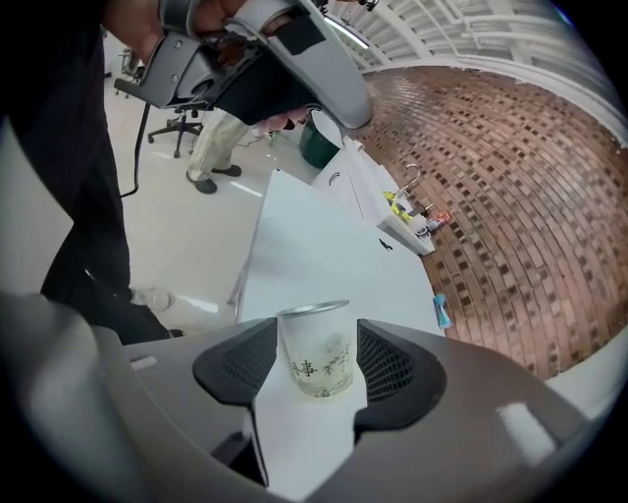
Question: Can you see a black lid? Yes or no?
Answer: no

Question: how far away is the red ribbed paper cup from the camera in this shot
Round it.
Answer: I can't find the red ribbed paper cup in this picture.

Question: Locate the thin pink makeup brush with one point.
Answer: The camera can't see the thin pink makeup brush from here.

